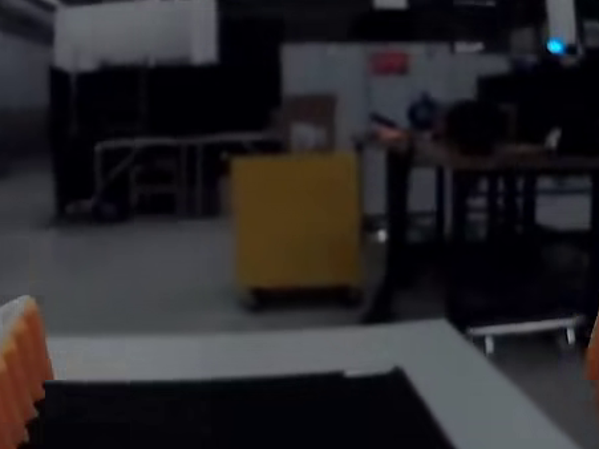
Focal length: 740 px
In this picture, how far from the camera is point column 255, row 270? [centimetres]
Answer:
362.2 cm
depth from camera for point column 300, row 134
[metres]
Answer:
3.662 m
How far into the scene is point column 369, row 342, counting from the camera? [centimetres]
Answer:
110.9 cm
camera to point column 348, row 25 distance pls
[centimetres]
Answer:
625.8 cm
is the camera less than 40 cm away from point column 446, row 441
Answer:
no
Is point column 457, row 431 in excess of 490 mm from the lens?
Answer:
yes
